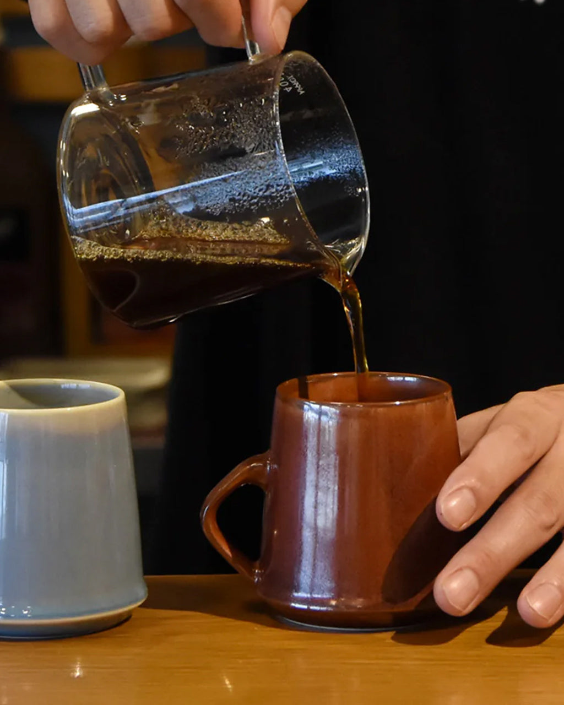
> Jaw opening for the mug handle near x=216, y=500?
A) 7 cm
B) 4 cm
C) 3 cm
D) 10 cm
C
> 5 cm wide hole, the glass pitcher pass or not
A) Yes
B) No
B
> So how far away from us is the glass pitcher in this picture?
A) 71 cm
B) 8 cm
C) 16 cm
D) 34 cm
A
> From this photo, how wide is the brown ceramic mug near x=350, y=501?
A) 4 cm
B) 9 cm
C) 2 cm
B
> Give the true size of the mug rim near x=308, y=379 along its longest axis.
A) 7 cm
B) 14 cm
A
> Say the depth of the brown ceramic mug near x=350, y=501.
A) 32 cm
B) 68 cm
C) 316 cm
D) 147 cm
B
